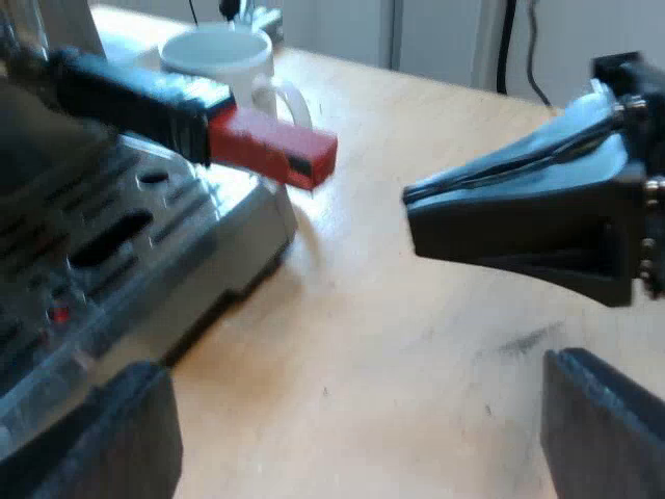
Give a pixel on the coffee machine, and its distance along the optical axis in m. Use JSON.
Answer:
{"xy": [125, 260], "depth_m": 0.332}

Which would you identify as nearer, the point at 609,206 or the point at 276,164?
the point at 609,206

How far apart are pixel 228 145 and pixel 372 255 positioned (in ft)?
0.677

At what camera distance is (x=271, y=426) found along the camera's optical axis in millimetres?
321

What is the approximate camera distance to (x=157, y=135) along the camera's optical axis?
249 mm

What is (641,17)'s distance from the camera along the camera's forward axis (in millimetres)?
1098

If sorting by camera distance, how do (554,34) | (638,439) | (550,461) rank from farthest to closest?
1. (554,34)
2. (550,461)
3. (638,439)

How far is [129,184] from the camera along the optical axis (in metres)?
0.387

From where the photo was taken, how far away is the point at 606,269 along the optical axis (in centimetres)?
20.1

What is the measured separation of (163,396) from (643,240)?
0.478 ft

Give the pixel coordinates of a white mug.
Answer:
(223, 62)

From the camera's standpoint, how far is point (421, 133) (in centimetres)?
55.9

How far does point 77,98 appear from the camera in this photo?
26.5cm

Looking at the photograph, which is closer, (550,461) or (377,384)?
(550,461)

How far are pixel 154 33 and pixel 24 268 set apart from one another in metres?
0.495

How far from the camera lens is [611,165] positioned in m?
0.191

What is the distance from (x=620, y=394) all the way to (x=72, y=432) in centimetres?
8.0

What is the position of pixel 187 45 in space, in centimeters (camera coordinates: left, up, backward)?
(11.5, 16.5, -47.7)

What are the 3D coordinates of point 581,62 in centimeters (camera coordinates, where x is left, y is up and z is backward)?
(-45.1, 38.0, -119.2)

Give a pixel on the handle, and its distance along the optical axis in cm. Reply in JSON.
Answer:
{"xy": [135, 99], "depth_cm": 24.9}
